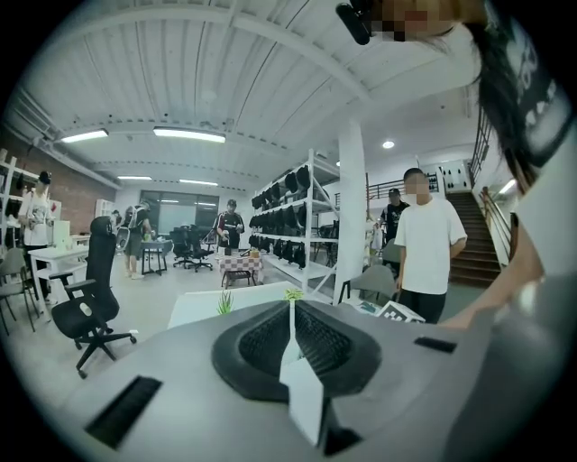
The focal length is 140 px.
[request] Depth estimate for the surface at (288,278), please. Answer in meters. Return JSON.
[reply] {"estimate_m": 2.649}
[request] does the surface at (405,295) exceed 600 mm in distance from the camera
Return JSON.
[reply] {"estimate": true}
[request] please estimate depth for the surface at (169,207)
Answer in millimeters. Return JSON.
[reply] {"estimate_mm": 4069}
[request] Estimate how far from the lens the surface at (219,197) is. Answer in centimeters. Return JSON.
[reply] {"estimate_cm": 471.4}
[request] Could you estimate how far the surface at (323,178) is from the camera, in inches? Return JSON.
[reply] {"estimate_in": 69.2}
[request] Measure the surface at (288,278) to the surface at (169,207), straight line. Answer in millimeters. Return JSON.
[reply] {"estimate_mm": 5062}
